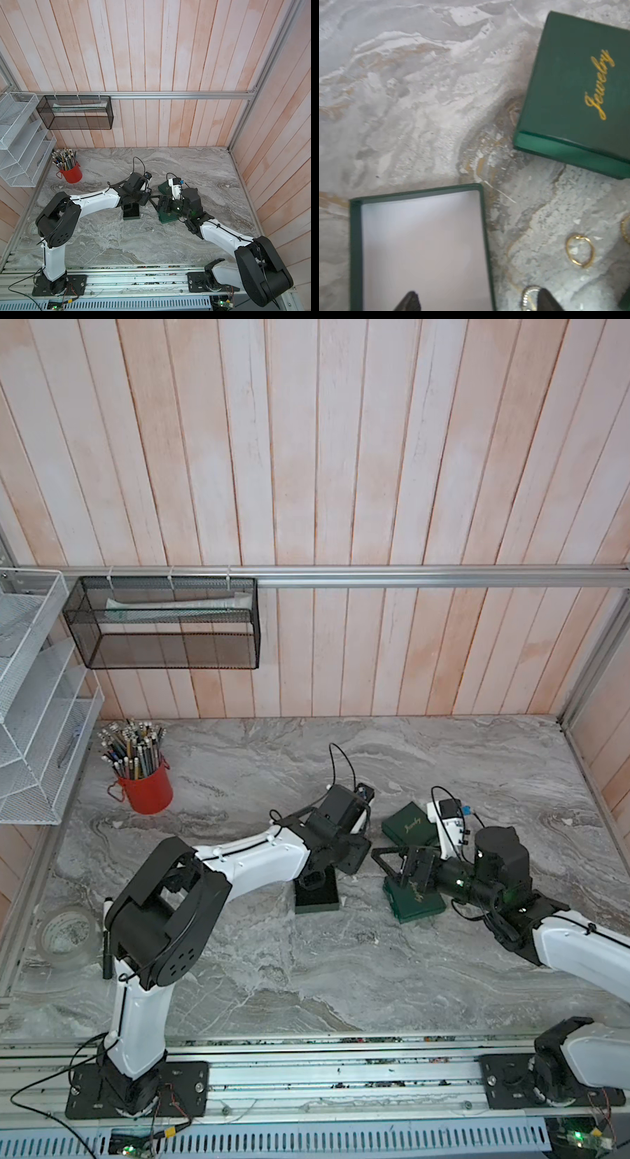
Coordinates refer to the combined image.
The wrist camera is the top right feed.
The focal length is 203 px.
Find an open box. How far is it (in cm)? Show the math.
Position in the image: (422, 262)
Endpoints: (350, 283), (490, 267)
Size in pixels = sqrt((490 - 350)**2 + (283 - 267)**2) = 141 px
Real size ~ 9.4 cm
Depth = focal length * real size / size in pixels = 203 * 9.4 / 141 = 13.5 cm
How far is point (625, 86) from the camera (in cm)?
12.3
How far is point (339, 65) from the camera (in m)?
0.169
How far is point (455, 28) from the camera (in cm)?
17.5
